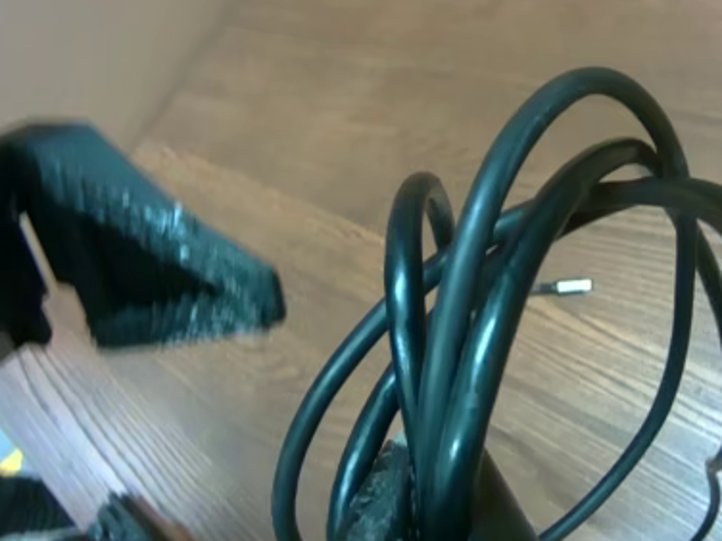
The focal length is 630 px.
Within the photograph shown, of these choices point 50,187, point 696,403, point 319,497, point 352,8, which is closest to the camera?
point 50,187

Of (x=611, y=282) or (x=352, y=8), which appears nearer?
(x=611, y=282)

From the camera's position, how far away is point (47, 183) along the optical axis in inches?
6.71

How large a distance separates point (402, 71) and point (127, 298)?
2.108 feet

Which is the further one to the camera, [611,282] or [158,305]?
[611,282]

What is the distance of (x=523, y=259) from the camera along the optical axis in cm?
8.4

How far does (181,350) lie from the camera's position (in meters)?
0.76

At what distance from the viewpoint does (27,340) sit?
0.20 meters

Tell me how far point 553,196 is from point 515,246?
12mm

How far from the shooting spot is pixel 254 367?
68.6cm

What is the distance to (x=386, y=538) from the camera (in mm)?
67

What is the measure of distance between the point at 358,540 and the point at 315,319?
0.60 meters

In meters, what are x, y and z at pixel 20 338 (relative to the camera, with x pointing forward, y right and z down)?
(0.192, -0.095, 0.019)

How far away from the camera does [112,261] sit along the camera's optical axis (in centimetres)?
17.6

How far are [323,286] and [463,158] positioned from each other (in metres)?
0.20

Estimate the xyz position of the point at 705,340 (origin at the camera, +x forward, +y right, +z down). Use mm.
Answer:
(441, 260, 54)

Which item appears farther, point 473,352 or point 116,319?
point 116,319

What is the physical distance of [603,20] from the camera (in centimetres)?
62.0

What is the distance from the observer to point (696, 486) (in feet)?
1.34

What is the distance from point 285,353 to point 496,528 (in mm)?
613

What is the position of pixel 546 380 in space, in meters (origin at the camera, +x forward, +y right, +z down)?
(0.500, 0.152, 0.091)

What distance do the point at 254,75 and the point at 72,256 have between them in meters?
0.80

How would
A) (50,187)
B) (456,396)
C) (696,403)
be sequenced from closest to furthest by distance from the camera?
1. (456,396)
2. (50,187)
3. (696,403)
